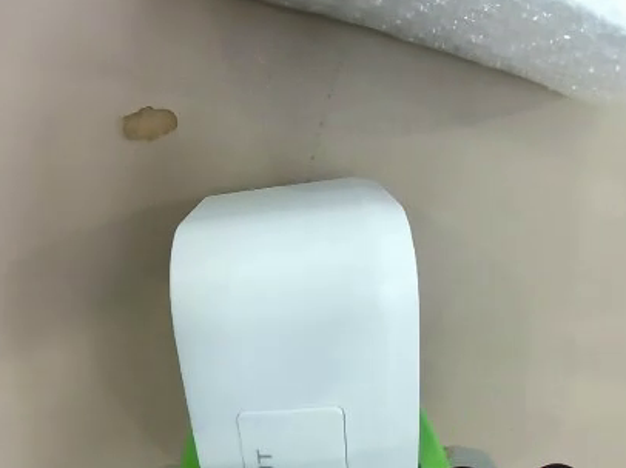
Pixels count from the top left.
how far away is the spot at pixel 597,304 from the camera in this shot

19.8 centimetres

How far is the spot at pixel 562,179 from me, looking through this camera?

18.3 centimetres

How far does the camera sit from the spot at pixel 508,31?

12.3 centimetres

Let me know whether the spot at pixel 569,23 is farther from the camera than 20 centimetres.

nope

